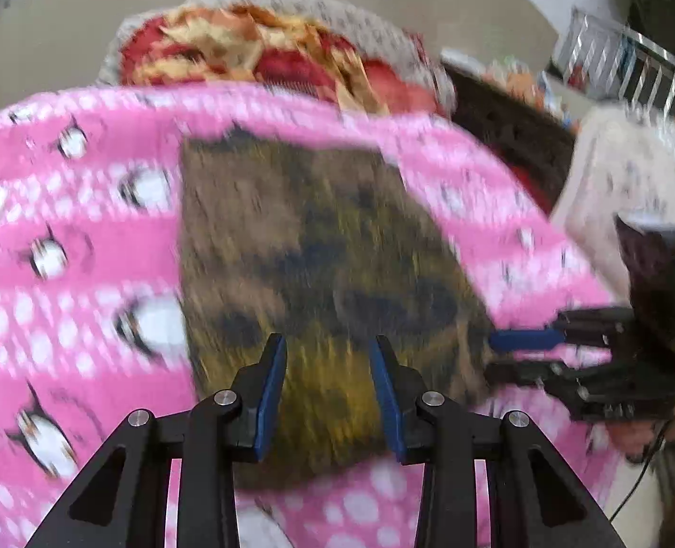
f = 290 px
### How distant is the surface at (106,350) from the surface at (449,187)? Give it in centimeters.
It comes to 43.7 centimeters.

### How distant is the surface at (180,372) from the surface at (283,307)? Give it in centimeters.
It comes to 7.2 centimeters.

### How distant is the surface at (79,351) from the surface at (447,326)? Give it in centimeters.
It comes to 23.6 centimeters.

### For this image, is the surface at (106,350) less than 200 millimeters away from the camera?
Yep

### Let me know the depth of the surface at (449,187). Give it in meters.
The camera is 0.395 meters from the surface at (449,187).

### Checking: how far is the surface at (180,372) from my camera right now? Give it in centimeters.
It's roughly 14.2 centimeters from the lens.

